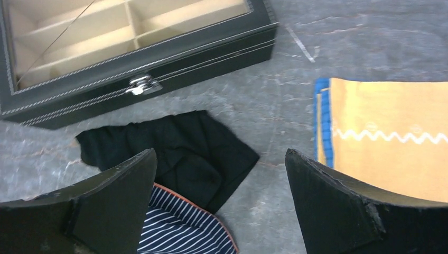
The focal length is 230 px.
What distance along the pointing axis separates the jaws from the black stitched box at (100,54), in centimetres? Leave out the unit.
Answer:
17.8
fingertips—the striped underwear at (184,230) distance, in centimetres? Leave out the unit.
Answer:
14.5
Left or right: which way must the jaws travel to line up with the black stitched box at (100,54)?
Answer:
left
